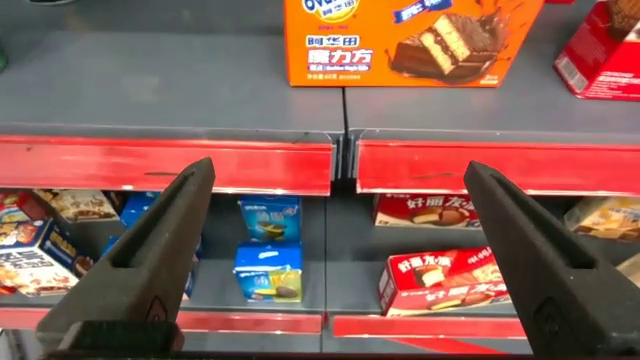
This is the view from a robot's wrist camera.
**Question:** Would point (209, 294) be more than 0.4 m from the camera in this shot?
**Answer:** Yes

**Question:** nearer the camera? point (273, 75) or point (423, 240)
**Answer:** Point (273, 75).

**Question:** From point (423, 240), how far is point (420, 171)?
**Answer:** Around 0.45 m.

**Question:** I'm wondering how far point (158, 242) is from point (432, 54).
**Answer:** Approximately 0.24 m.

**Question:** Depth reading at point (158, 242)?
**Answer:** 0.08 m.

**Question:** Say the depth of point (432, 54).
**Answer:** I'd say 0.25 m.

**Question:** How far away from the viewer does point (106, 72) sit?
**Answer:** 0.29 m, roughly.

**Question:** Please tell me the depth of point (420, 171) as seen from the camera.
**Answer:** Maybe 0.25 m.

